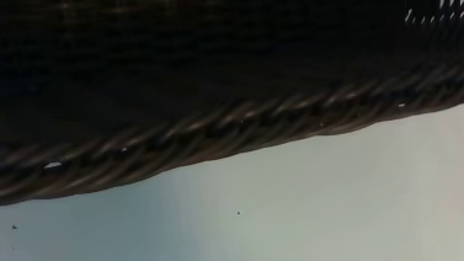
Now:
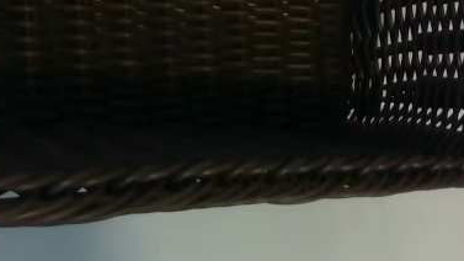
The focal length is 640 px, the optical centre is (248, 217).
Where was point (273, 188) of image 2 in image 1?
[322, 120]
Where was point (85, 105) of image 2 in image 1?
[126, 50]
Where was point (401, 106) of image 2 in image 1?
[462, 1]
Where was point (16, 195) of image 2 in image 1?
[61, 164]
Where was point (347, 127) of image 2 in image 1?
[406, 31]
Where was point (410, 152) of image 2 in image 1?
out of view
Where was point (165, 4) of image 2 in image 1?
out of view
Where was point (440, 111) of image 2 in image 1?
out of view
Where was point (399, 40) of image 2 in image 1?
out of view
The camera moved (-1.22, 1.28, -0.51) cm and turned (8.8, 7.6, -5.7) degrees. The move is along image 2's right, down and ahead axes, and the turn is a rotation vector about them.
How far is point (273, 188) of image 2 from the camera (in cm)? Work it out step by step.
Same point in image 1: (322, 120)
Lens distortion: small
Without the rotation = (322, 120) rotated by (-8.8, -7.6, 5.7) degrees = (241, 223)
Shift in y = 223 - 188 = 35 px
Pixels from centre = 223 - 217 = 6 px
Depth = (focal length * move down - pixels from centre * move ahead) / shift = (640 * 1.28 - 6 * (-0.51)) / 35 = (819.2 - (-3.06)) / 35 = 822.26 / 35 = 23.5 cm
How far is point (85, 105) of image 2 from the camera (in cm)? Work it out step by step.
Same point in image 1: (126, 50)
Lens distortion: small
Without the rotation = (126, 50) rotated by (-8.8, -7.6, 5.7) degrees = (53, 133)
Shift in x = 53 - 85 = -32 px
Pixels from centre = 53 - 248 = -195 px
Depth = (focal length * move right - pixels from centre * move ahead) / shift = (640 * (-1.22) - (-195) * (-0.51)) / (-32) = (-780.8 - 99.45) / (-32) = -880.25 / (-32) = 27.5 cm
